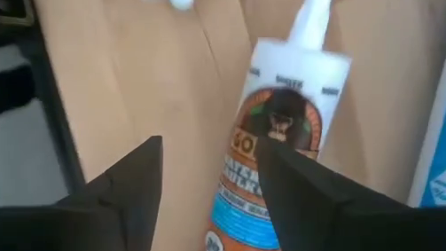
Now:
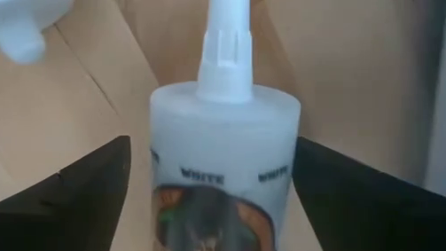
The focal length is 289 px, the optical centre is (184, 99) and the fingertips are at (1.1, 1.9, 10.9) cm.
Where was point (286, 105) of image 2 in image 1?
[343, 56]
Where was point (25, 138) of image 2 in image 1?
[141, 70]
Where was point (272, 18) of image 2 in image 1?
[339, 17]
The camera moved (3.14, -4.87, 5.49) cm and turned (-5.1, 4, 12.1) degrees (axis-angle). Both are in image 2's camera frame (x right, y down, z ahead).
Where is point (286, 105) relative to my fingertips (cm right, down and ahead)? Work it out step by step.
In image 1: (343, 56)
Lens distortion: small
With the camera's turn undone = (343, 56) rotated by (5.1, -4, -12.1) degrees = (306, 1)
Shift in y = 1 − 105 = -104 px
Pixels from centre = 1 − 99 = -98 px
Depth = (focal length × move down − pixels from centre × move ahead) ÷ shift = (289 × (-4.87) − (-98) × 5.49) ÷ (-104) = (-1407.43 − (-538.02)) ÷ (-104) = -869.41 ÷ (-104) = 8.4 cm
Right of the camera = (x − centre x) × depth ÷ focal length = (286 − 184) × 8.4 ÷ 289 = 3.0 cm
Down from the camera = (y − centre y) × depth ÷ focal length = (105 − 99) × 8.4 ÷ 289 = 0.2 cm
Offset = (right, down, depth) − fingertips = (3.0, 0.2, 8.4) − (1.1, 1.9, 10.9) = (1.9, -1.7, -2.5) cm
Between the fingers? no
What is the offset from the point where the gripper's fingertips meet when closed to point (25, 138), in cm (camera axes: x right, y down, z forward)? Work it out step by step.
In image 1: (141, 70)
Lens distortion: small
With the camera's turn undone = (141, 70) rotated by (5.1, -4, -12.1) degrees = (112, 55)
Shift in x = 112 − 25 = 87 px
Pixels from centre = 112 − 184 = -72 px
Depth = (focal length × move right − pixels from centre × move ahead) ÷ shift = (289 × 3.14 − (-72) × 5.49) ÷ 87 = (907.46 − (-395.28)) ÷ 87 = 1302.74 ÷ 87 = 15.0 cm
Right of the camera = (x − centre x) × depth ÷ focal length = (25 − 184) × 15.0 ÷ 289 = -8.3 cm
Down from the camera = (y − centre y) × depth ÷ focal length = (138 − 99) × 15.0 ÷ 289 = 2.0 cm
Offset = (right, down, depth) − fingertips = (-8.3, 2.0, 15.0) − (1.1, 1.9, 10.9) = (-9.4, 0.1, 4.1) cm
Between the fingers? no
